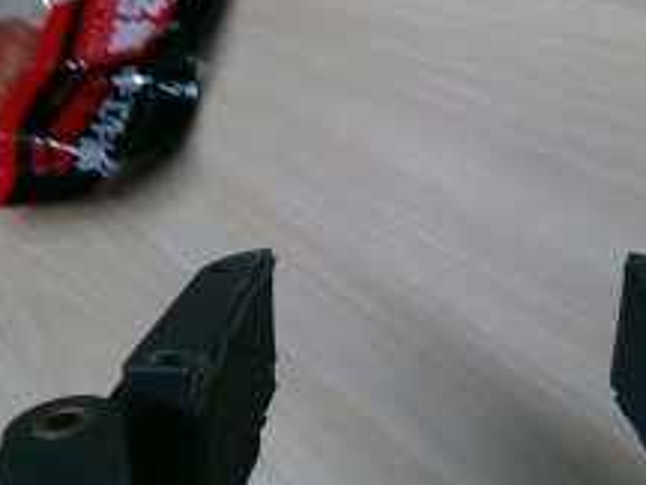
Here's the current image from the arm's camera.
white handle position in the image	not in the image
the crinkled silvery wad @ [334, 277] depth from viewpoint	not in this picture
